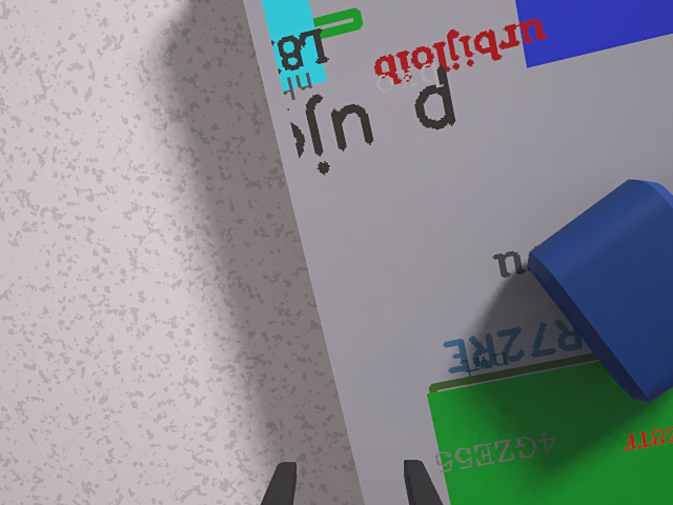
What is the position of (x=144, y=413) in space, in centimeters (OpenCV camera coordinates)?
(-5.4, 4.6, 17.6)

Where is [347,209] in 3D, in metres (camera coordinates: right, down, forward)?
(0.002, -0.010, 0.140)

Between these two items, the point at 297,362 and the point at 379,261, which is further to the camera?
the point at 297,362

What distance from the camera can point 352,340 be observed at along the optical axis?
0.478 ft

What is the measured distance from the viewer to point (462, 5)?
0.131m

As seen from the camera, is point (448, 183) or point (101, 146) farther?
point (101, 146)

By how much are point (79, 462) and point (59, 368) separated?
0.094 ft

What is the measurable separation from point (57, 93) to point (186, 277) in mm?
58

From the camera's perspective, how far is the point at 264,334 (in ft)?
0.557

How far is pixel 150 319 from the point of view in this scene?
0.171 metres

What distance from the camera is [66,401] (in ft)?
0.581

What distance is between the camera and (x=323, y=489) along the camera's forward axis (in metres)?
0.177

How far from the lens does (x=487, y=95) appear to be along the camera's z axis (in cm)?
13.4

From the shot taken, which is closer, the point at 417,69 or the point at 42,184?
the point at 417,69

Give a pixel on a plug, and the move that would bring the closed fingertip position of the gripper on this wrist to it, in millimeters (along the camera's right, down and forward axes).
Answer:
(618, 283), offset (53, -36, 1)

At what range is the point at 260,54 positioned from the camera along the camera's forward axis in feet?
0.443

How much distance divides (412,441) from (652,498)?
2.31 inches

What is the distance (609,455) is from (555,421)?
15 mm
